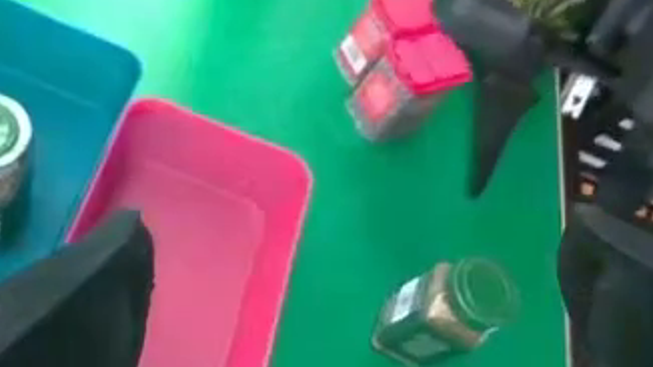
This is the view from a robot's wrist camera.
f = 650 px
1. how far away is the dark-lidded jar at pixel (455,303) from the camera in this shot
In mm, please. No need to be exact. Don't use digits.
three hundred seventy-six millimetres
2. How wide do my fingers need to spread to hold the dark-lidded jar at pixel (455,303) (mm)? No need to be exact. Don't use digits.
fifty-two millimetres
